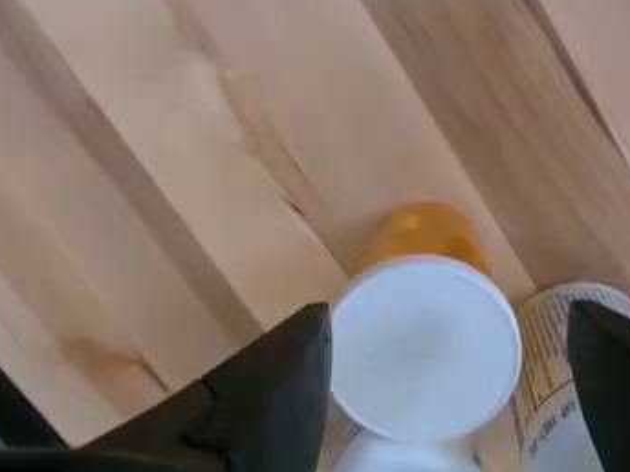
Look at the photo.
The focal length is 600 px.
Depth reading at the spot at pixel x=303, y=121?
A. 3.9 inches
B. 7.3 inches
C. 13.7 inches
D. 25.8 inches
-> B
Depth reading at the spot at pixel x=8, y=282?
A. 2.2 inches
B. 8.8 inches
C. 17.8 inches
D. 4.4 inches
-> B
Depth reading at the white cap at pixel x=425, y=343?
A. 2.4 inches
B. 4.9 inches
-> B
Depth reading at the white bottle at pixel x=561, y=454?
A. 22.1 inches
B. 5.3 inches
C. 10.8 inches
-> B
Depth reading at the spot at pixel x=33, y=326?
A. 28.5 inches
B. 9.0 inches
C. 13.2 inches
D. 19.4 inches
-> B
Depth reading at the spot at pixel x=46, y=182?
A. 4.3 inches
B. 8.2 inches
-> B
